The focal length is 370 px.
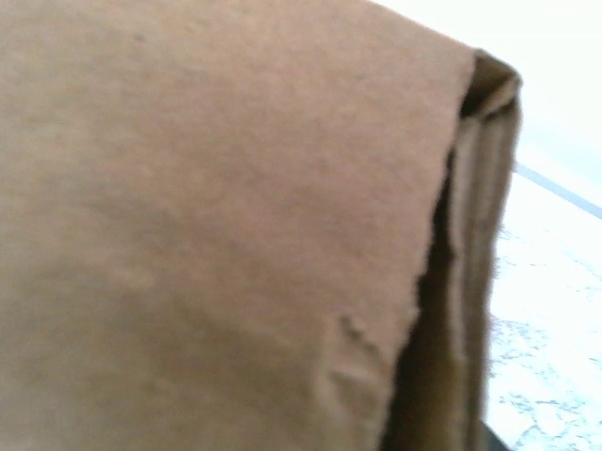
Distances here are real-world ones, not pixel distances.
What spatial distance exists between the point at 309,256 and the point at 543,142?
1.147ft

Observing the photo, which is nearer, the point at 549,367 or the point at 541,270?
the point at 549,367

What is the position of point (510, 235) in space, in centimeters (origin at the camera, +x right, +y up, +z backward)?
(14.9, -0.5, -26.2)

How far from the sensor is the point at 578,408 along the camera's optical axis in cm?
20.9

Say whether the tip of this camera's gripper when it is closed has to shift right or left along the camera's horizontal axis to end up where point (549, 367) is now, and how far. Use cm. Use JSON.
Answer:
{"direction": "right", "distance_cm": 14.7}

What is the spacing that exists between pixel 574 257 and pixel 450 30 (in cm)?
19.3

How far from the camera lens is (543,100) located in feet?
0.95

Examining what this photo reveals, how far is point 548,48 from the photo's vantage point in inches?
10.29

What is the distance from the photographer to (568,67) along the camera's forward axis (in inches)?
10.41

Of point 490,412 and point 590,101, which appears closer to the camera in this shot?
point 490,412

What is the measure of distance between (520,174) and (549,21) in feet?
0.36

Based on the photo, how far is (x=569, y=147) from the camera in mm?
308

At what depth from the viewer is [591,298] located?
0.25m

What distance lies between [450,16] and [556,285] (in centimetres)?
20.7

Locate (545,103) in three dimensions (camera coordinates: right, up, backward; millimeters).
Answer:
(193, 99, -290)

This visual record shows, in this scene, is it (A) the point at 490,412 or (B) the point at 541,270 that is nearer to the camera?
(A) the point at 490,412

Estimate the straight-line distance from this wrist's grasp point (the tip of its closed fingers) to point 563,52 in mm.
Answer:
296

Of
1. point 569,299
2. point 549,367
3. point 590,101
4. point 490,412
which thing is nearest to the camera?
point 490,412

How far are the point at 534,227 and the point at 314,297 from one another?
0.29 meters

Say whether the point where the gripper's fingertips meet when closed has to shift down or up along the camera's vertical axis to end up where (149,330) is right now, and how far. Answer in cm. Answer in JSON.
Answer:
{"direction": "up", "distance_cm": 2.6}

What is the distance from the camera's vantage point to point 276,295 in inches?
1.59

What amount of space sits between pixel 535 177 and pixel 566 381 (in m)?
0.17

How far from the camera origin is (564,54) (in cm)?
26.0

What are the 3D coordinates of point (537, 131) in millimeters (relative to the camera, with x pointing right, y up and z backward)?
(200, 82, -309)

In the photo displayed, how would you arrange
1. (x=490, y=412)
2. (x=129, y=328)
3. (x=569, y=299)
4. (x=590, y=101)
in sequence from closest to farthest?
1. (x=129, y=328)
2. (x=490, y=412)
3. (x=569, y=299)
4. (x=590, y=101)

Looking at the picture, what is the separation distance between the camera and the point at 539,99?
0.29m

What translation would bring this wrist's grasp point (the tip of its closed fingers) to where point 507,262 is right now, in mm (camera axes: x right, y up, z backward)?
(139, 13, -156)
